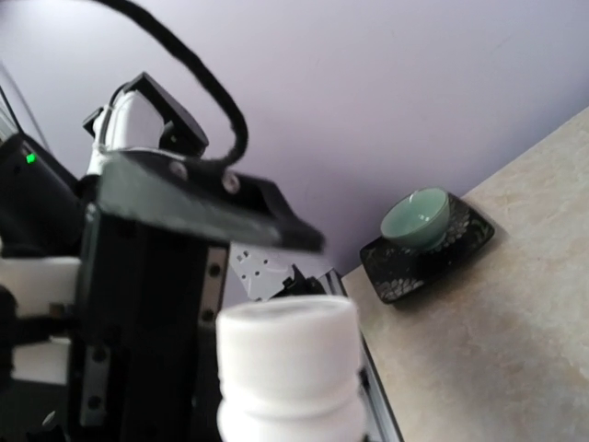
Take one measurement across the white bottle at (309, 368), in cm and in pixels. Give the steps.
Real size ≈ 2.5 cm
Edge pixels: (219, 368), (359, 368)
Size in pixels = 359 − 219 = 140 px
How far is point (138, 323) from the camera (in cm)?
16.6
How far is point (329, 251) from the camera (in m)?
0.87
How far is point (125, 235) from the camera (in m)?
0.16
